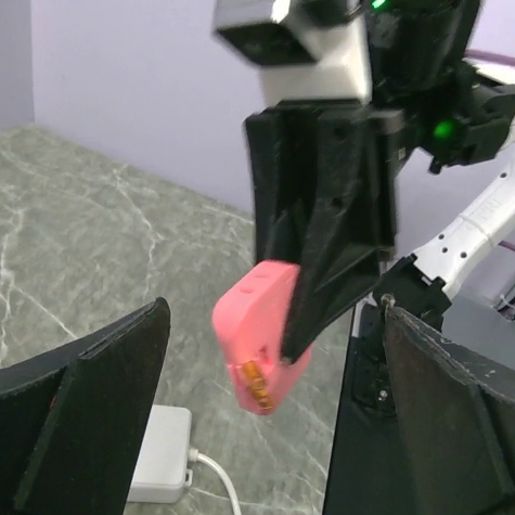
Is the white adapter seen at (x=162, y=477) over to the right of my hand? no
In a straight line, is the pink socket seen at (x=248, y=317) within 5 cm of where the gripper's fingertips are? yes
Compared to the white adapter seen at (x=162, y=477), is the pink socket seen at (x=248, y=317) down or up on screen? up
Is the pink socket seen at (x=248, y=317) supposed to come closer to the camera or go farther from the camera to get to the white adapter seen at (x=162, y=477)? farther
